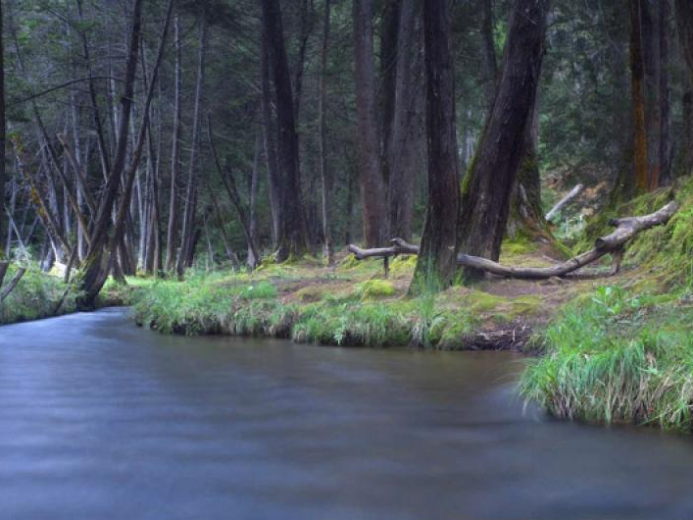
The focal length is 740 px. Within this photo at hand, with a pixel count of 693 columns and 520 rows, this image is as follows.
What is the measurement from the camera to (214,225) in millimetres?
43026

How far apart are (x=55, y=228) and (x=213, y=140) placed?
8624 millimetres

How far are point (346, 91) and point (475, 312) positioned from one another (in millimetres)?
19496

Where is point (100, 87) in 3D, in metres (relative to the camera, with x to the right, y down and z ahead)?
(-7.38, -5.16, 22.09)

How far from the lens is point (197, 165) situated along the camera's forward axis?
27184 millimetres

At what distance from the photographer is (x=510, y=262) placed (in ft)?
41.0

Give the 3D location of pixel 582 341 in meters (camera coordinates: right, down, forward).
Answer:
(2.00, 0.69, 6.25)

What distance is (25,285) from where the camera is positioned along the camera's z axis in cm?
1472

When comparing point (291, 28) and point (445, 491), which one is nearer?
point (445, 491)

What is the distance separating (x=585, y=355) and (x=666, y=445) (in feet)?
3.74

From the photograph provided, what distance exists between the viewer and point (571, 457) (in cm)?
476

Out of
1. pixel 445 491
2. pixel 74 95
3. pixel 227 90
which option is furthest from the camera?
pixel 227 90

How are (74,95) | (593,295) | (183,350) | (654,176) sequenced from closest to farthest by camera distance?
1. (593,295)
2. (183,350)
3. (654,176)
4. (74,95)

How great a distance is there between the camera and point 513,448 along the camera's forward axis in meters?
5.06

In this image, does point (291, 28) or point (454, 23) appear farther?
point (291, 28)

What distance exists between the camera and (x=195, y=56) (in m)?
27.5

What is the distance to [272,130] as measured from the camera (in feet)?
74.7

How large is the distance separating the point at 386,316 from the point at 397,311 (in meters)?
0.18

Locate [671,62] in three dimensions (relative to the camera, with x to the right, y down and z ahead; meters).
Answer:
(8.70, -5.28, 19.69)

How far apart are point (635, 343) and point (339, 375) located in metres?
3.34

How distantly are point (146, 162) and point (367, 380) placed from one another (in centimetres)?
2599

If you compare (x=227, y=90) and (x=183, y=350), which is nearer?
(x=183, y=350)

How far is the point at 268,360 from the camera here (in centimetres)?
907
